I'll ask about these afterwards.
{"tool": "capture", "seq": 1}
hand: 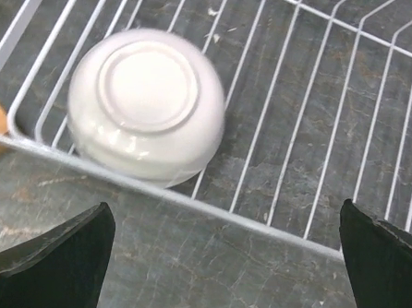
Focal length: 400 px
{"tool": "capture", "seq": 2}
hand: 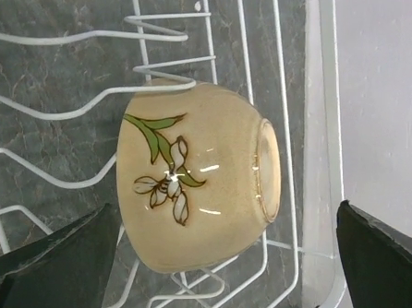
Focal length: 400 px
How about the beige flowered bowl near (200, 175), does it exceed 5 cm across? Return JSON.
{"answer": true}
